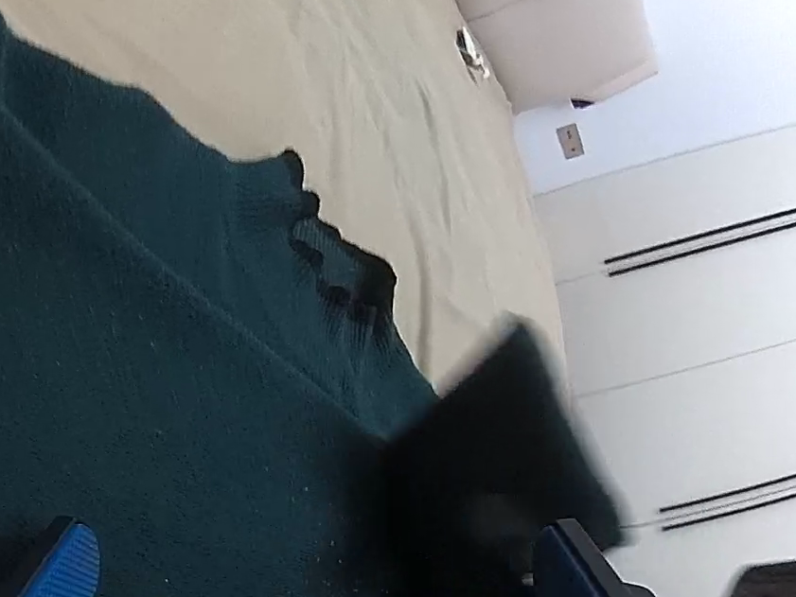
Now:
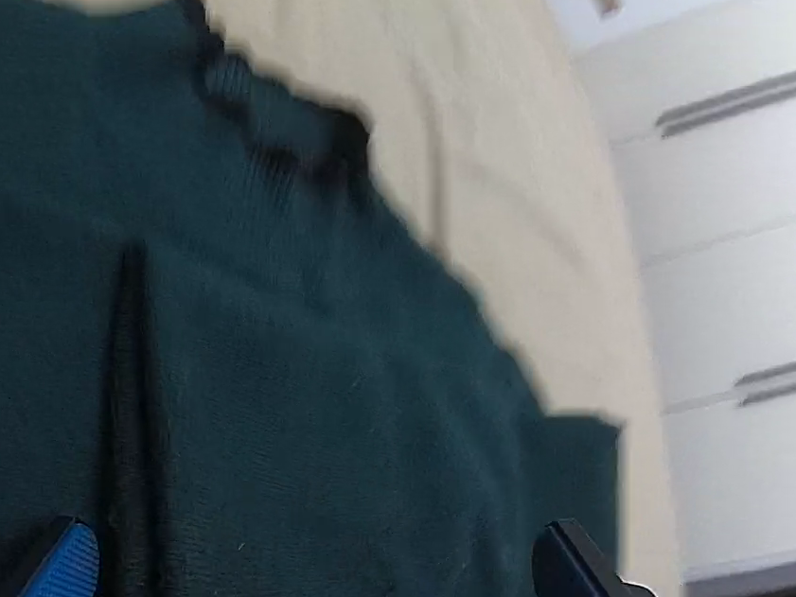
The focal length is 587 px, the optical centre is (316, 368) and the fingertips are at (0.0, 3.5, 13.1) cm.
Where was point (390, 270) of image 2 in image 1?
[393, 391]
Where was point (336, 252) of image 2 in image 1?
[362, 372]
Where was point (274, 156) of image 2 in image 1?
[334, 298]
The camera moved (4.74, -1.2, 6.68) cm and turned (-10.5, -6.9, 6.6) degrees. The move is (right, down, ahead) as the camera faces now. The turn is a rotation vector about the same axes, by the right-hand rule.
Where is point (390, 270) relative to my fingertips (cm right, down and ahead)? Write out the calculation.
Match in image 1: (393, 391)
Lens distortion: small
Without the rotation = (393, 391) rotated by (10.5, 6.9, -6.6) degrees = (464, 269)
Shift in x = 464 - 390 = 74 px
Pixels from centre = 464 - 316 = 148 px
Depth = (focal length * move right - pixels from centre * move ahead) / shift = (587 * 4.74 - 148 * 6.68) / 74 = (2782.38 - 988.64) / 74 = 1793.74 / 74 = 24.2 cm
Right of the camera = (x - centre x) * depth / focal length = (390 - 316) * 24.2 / 587 = 3.1 cm
Down from the camera = (y - centre y) * depth / focal length = (270 - 368) * 24.2 / 587 = -4.0 cm
Offset = (right, down, depth) - fingertips = (3.1, -4.0, 24.2) - (0.0, 3.5, 13.1) = (3.1, -7.5, 11.1) cm
If I closed now, would that point be between the fingertips? no
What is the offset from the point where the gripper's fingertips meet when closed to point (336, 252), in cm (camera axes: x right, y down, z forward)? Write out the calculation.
Match in image 1: (362, 372)
Lens distortion: small
Without the rotation = (362, 372) rotated by (10.5, 6.9, -6.6) degrees = (429, 253)
Shift in x = 429 - 336 = 93 px
Pixels from centre = 429 - 316 = 113 px
Depth = (focal length * move right - pixels from centre * move ahead) / shift = (587 * 4.74 - 113 * 6.68) / 93 = (2782.38 - 754.84) / 93 = 2027.54 / 93 = 21.8 cm
Right of the camera = (x - centre x) * depth / focal length = (336 - 316) * 21.8 / 587 = 0.7 cm
Down from the camera = (y - centre y) * depth / focal length = (252 - 368) * 21.8 / 587 = -4.3 cm
Offset = (right, down, depth) - fingertips = (0.7, -4.3, 21.8) - (0.0, 3.5, 13.1) = (0.7, -7.8, 8.7) cm
If I closed now, would that point be between the fingertips? no
